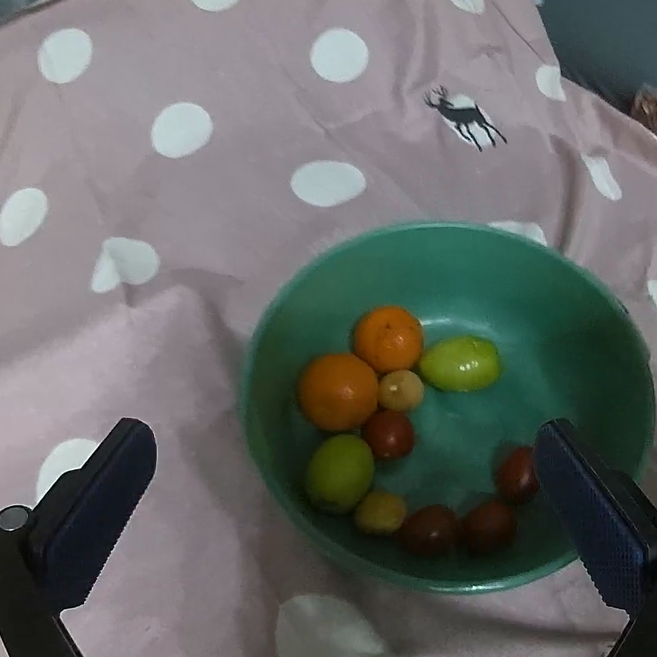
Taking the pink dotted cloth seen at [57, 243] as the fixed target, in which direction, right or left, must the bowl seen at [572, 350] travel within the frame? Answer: Left.
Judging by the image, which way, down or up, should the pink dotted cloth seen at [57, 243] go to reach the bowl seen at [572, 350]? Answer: Down.
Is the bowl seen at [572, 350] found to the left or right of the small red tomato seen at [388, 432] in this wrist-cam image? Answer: Right.
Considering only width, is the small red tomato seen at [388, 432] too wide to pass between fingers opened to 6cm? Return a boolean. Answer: False
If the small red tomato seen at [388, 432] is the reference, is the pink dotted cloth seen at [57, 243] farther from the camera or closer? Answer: Farther.
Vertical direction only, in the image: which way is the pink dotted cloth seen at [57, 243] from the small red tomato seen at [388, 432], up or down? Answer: Up.
